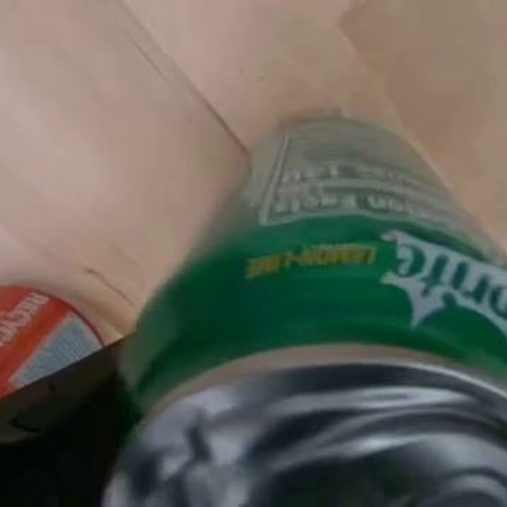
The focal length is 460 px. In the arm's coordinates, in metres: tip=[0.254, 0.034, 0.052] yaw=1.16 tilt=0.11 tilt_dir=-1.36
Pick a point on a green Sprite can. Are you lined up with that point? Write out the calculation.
Green Sprite can: pixel (352, 371)
Where the gripper would land: (336, 239)
Gap right in the picture ≈ 0.002 m
Gap up in the picture ≈ 0.029 m, ignoring height (the point only appears below the landing spot because of the viewpoint)
Picture right, in the arm's axes = (cos(yaw), sin(yaw)) = (cos(1.16), sin(1.16)) = (0.399, 0.917)
Picture up, in the arm's axes = (-sin(yaw), cos(yaw)) = (-0.917, 0.399)
Move = gap right · picture right + gap up · picture up = 0.002 · (0.399, 0.917) + 0.029 · (-0.917, 0.399) = (-0.026, 0.013) m
New position = tip + move = (0.254, 0.034) + (-0.026, 0.013) = (0.228, 0.047) m
Length of the move = √((-0.026)² + 0.013²) = 0.029 m
Lined up (within 0.02 m)? 0.029 ≥ 0.02, so no
